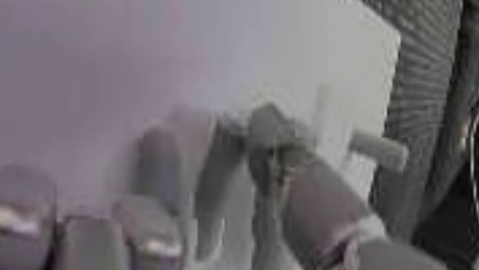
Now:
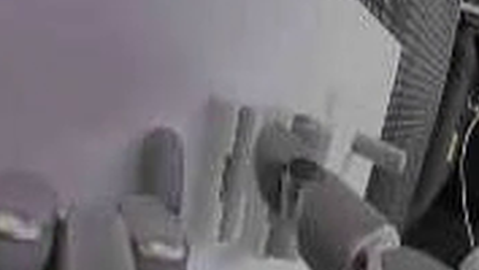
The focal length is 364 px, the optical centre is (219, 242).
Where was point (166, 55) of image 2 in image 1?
[138, 73]
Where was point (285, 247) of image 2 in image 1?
[279, 258]
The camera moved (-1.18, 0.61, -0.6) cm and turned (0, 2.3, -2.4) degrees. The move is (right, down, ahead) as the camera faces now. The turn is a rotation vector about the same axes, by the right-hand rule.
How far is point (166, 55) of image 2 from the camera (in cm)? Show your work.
In image 1: (138, 73)
Lens distortion: too large to triangulate
Depth ≈ 12.6 cm
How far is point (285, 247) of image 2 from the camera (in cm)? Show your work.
In image 1: (279, 258)
Lens distortion: small
Without the rotation = (279, 258) rotated by (0, -2.3, 2.4) degrees = (263, 260)
Parallax in x = 263 − 285 = -22 px
Pixels from centre = 263 − 219 = 44 px
Depth = (focal length × move right − pixels from centre × move ahead) / parallax = (364 × (-1.18) − 44 × (-0.6)) / (-22) = (-429.52 − (-26.4)) / (-22) = -403.12 / (-22) = 18.3 cm
